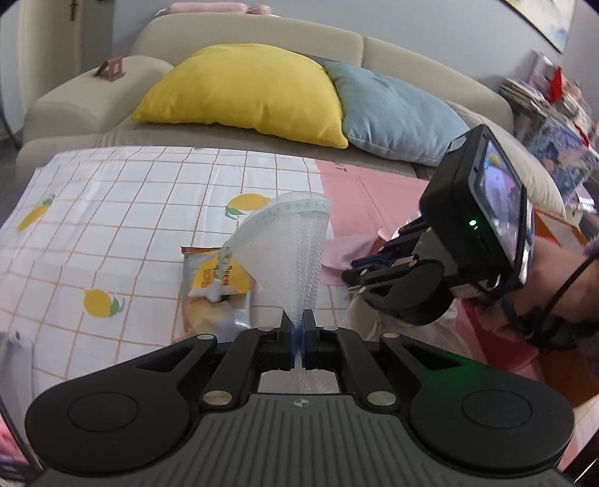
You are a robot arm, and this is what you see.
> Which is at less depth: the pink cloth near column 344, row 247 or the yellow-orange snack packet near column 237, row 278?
yellow-orange snack packet
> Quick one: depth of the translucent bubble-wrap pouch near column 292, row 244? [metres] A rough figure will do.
0.14
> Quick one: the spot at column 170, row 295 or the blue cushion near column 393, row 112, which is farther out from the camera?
blue cushion near column 393, row 112
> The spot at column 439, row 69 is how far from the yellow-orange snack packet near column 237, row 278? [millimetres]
1418
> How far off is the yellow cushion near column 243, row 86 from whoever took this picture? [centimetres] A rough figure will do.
47
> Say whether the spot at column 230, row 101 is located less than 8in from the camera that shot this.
Nope.
